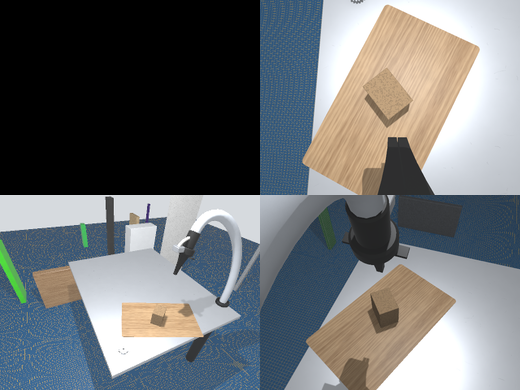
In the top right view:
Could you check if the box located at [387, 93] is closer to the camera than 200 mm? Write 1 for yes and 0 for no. 0
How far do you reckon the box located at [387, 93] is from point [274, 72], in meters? 1.268
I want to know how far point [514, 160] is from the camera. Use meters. 0.421
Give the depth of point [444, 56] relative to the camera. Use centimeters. 44.9
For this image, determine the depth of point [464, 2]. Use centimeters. 46.0
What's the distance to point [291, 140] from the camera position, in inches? 48.4
